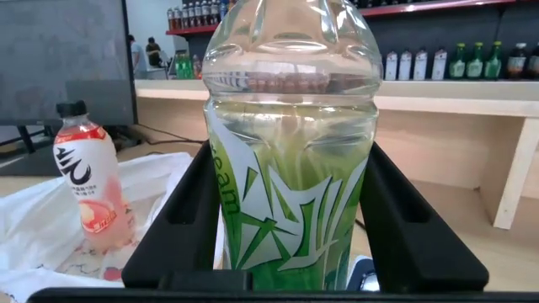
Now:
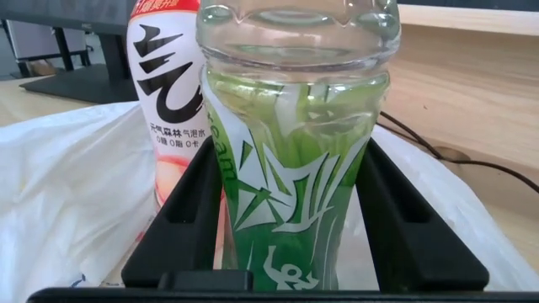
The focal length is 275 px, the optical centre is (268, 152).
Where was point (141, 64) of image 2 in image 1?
[60, 163]
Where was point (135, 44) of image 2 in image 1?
[56, 154]
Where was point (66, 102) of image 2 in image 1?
[30, 179]
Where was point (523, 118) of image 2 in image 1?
hidden
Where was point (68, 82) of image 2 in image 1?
[30, 163]
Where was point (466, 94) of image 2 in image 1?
hidden
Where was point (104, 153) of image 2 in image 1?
[55, 206]
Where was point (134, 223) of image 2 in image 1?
[75, 240]
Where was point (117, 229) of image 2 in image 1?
[65, 245]
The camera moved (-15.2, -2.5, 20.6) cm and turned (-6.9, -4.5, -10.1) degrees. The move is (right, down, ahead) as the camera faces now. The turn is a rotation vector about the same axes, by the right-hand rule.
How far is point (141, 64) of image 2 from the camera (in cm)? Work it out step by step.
Match in image 1: (60, 163)
Lens distortion: small
Corrected for the turn = (60, 163) rotated by (6.9, 4.5, 10.1) degrees = (94, 97)
Disparity in x = 94 - 141 = -47 px
Pixels from centre = 94 - 268 = -174 px
Depth = (focal length * move right - pixels from centre * move ahead) / disparity = (275 * (-15.2) - (-174) * 20.6) / (-47) = (-4180 - (-3584.4)) / (-47) = -595.6 / (-47) = 12.7 cm
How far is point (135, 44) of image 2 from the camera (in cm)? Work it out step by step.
Match in image 1: (56, 154)
Lens distortion: small
Corrected for the turn = (56, 154) rotated by (6.9, 4.5, 10.1) degrees = (91, 88)
Disparity in x = 91 - 135 = -44 px
Pixels from centre = 91 - 268 = -177 px
Depth = (focal length * move right - pixels from centre * move ahead) / disparity = (275 * (-15.2) - (-177) * 20.6) / (-44) = (-4180 - (-3646.2)) / (-44) = -533.8 / (-44) = 12.1 cm
